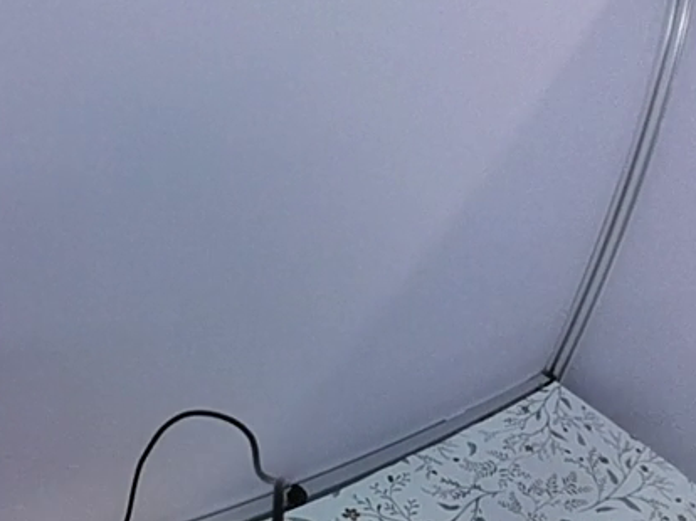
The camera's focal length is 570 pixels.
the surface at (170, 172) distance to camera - 14.0 inches
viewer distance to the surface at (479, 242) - 25.0 inches
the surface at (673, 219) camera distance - 31.6 inches
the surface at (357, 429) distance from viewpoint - 25.5 inches
